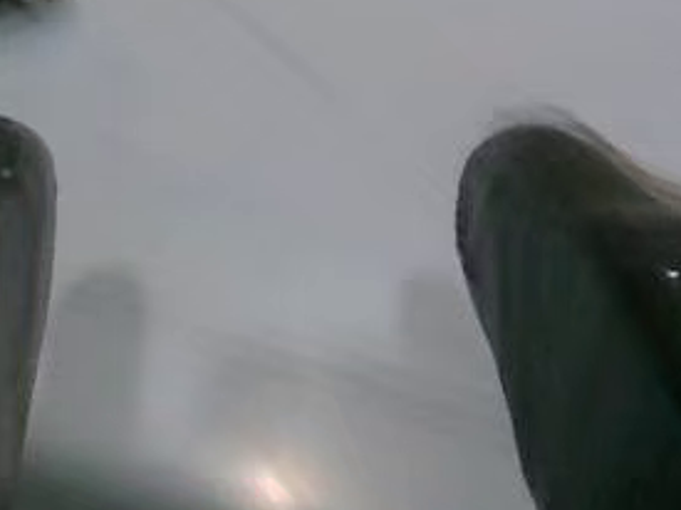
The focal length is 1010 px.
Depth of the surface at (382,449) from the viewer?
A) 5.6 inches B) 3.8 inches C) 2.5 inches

A

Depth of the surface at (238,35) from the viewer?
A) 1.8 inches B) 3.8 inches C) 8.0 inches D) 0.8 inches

C

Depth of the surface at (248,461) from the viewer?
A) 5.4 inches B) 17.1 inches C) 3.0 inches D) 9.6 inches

A

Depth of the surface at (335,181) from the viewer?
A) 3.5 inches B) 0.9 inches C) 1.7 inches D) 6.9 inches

D

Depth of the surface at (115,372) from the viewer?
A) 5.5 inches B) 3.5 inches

A

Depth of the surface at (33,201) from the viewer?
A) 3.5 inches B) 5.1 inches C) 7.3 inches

A

